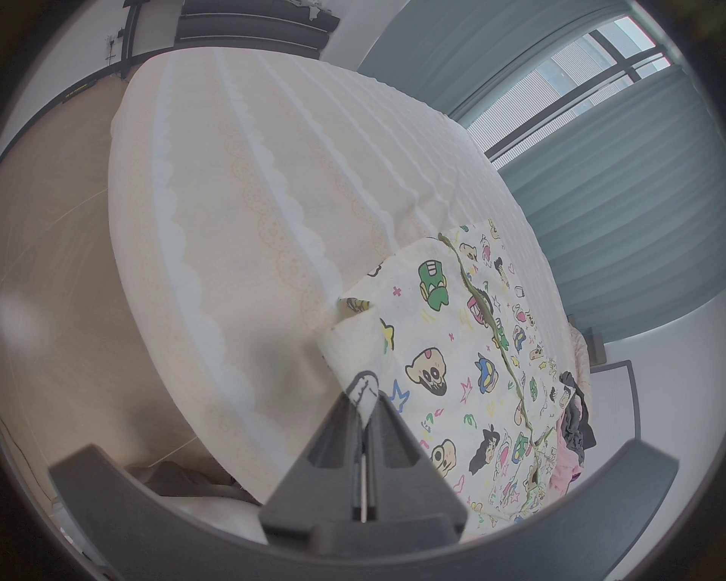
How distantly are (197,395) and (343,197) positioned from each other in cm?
17.0

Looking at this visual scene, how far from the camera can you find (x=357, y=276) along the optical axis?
0.444 ft

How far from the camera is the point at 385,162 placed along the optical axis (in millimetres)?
218

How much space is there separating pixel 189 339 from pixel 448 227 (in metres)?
0.283

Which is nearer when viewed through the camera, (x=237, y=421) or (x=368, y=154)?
(x=237, y=421)

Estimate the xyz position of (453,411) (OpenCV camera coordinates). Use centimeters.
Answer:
(7.6, 10.1, 13.9)

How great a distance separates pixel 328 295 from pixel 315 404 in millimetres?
63

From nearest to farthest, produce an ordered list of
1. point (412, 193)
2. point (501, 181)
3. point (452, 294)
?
1. point (452, 294)
2. point (412, 193)
3. point (501, 181)

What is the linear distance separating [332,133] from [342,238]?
148 mm

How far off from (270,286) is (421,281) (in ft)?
0.403

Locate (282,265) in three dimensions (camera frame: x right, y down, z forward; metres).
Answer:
(-0.047, -0.015, 0.111)

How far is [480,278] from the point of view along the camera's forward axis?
0.242m

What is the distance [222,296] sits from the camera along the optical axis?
0.090 metres

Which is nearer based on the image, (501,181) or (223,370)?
(223,370)

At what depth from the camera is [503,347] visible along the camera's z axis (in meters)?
0.221

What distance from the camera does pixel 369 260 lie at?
0.482ft

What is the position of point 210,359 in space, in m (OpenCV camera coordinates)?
(-0.075, 0.034, 0.079)

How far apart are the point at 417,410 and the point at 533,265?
735mm

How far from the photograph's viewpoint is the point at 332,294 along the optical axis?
0.121 m

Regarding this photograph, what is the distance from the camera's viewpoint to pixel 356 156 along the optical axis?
19.0 centimetres

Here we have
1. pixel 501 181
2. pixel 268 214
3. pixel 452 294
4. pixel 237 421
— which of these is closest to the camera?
pixel 237 421

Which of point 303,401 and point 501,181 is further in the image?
point 501,181

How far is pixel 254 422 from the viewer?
0.262ft
